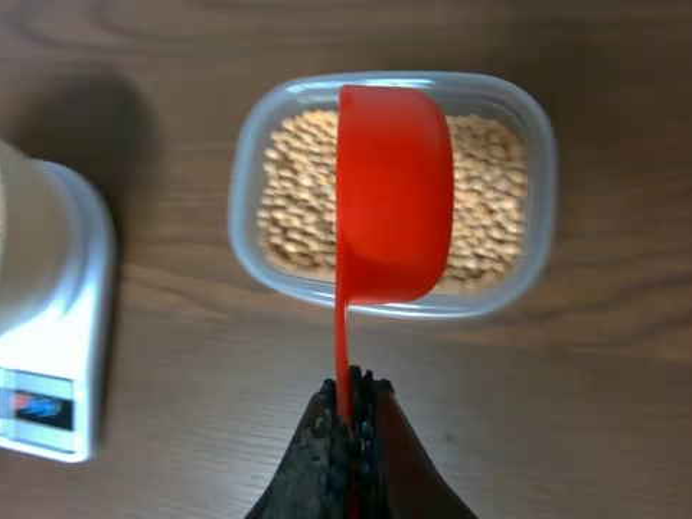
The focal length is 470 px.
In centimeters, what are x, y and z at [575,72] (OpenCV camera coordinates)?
(13.8, -11.2, 28.1)

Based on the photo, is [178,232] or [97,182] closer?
[178,232]

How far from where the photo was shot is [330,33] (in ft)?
1.069

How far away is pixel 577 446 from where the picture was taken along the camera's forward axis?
0.262 meters

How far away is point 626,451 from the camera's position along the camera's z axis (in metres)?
0.255

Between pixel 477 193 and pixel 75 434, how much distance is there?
0.321 meters

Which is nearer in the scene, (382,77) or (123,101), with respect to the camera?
(382,77)

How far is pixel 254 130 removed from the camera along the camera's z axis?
253mm

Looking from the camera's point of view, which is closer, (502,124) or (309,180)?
(502,124)

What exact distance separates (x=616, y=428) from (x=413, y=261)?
0.735 feet

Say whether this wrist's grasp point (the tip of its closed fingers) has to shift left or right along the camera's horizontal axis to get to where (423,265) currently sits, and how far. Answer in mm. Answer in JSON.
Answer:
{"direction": "right", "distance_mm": 19}

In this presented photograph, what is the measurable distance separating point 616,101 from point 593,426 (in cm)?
18.6

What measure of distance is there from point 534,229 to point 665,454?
149 mm

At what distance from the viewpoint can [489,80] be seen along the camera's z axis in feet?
0.723

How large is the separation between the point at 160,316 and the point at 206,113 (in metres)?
0.155

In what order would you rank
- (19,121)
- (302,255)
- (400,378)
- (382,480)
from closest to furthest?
(382,480), (302,255), (400,378), (19,121)

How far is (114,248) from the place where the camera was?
14.03 inches

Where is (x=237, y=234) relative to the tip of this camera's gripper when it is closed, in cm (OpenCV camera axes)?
(-5.6, -4.8, 15.4)

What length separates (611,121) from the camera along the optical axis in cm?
27.3

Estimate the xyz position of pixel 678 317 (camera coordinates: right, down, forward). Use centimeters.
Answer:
(18.1, 3.2, 25.5)

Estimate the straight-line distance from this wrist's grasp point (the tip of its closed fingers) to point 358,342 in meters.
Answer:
0.207

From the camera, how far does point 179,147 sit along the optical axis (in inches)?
13.82

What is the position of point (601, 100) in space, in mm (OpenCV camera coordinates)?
(151, -94, 275)

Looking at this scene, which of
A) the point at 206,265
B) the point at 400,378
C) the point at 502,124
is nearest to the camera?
the point at 502,124

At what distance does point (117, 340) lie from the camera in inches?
13.78

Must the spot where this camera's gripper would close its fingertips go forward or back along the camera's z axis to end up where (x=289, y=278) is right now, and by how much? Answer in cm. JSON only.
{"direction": "forward", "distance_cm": 15.0}

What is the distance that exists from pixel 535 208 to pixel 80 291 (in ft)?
1.004
